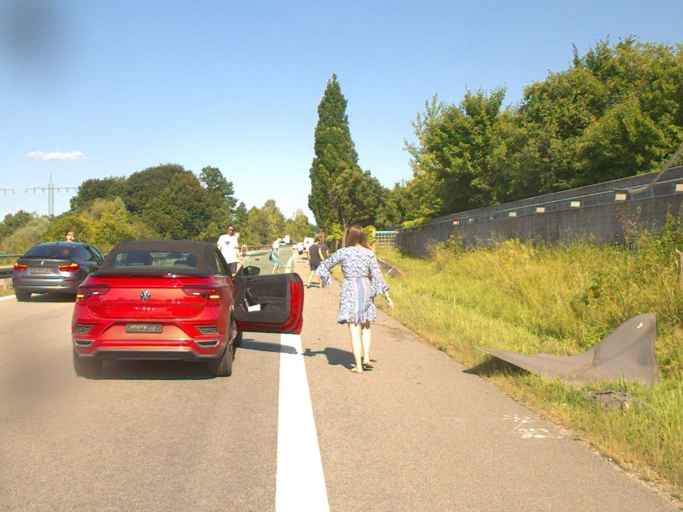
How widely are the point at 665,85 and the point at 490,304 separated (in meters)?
6.03

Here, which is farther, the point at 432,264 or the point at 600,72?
the point at 432,264

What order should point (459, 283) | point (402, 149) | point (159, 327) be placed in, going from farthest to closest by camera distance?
point (402, 149) → point (459, 283) → point (159, 327)

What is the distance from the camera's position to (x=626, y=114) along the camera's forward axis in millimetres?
18719

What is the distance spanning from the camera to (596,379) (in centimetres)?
848

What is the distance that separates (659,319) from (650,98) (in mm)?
9626

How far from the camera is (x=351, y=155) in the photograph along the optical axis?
66.7 metres

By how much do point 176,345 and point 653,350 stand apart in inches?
234

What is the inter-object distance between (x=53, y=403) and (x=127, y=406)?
0.69 metres

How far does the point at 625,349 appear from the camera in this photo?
1056 centimetres

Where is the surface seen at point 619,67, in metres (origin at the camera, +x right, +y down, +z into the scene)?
(8.16, -5.28, 22.85)

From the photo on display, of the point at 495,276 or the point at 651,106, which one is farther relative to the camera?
the point at 495,276

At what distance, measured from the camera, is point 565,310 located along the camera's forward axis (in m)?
13.5

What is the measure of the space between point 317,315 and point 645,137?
342 inches

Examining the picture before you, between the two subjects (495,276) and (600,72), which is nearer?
(495,276)

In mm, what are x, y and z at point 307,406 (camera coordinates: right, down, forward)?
(-328, 1377, 7432)

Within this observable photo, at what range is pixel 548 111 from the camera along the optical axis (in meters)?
23.1

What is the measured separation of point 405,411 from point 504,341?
3794 mm

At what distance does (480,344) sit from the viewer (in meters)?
10.8

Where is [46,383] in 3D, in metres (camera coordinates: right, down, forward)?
(-3.15, 1.30, 8.13)

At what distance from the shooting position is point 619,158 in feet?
63.9

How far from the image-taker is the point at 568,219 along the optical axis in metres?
20.3

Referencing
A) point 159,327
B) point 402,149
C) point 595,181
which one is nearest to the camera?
point 159,327
